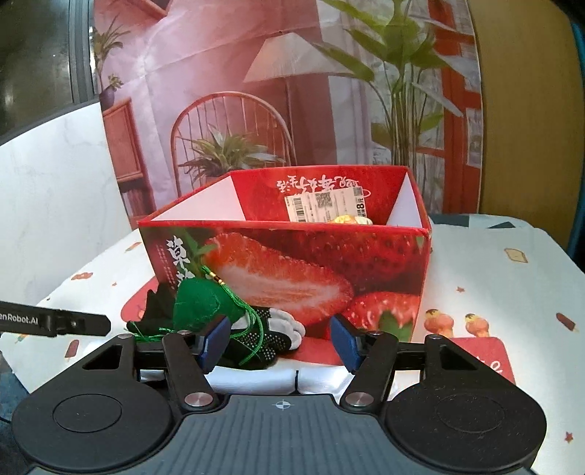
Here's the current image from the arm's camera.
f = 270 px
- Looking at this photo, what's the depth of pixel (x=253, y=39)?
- approx. 0.58 metres
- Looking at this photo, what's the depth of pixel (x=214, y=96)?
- approx. 0.71 metres
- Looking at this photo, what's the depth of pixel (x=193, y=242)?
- approx. 0.29 metres
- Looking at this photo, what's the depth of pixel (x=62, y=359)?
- approx. 0.28 metres
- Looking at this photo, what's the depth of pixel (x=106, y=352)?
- approx. 0.07 metres
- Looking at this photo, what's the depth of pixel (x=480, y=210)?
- approx. 0.62 metres
